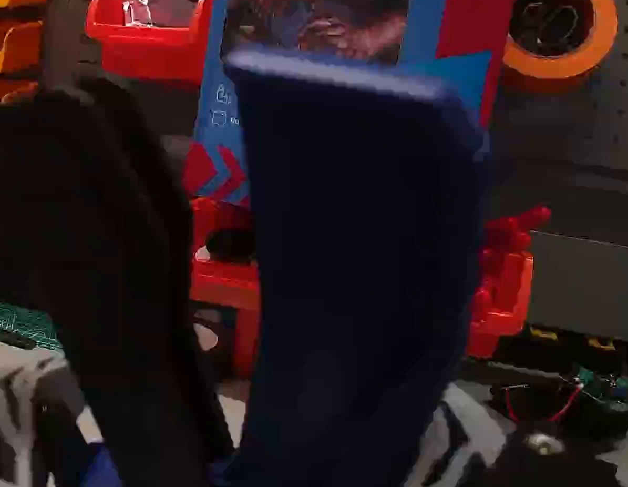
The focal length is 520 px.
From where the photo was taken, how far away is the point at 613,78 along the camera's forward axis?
1.541ft

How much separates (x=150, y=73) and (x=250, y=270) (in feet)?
0.624

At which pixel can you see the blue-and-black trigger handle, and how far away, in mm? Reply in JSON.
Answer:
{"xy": [350, 273], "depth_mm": 64}

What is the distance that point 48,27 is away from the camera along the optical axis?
1.814ft

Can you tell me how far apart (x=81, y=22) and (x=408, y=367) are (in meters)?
0.622

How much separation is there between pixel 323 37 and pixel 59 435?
0.276 m

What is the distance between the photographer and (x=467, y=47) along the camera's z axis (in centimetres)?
29.7

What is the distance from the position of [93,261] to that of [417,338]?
4.2cm

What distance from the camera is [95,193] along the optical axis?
0.057 metres

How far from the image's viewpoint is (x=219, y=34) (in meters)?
0.315

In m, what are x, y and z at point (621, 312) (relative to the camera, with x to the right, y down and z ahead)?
(0.273, 0.062, 0.469)

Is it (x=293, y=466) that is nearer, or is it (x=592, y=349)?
(x=293, y=466)

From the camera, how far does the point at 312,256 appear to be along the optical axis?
0.064 metres

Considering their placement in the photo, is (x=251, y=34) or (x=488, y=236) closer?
(x=251, y=34)

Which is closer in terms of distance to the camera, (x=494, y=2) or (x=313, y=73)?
(x=313, y=73)

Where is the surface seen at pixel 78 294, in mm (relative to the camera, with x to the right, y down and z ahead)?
(-31, 7, 64)

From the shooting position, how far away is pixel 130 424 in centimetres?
7.7

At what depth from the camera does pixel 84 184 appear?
0.187 ft
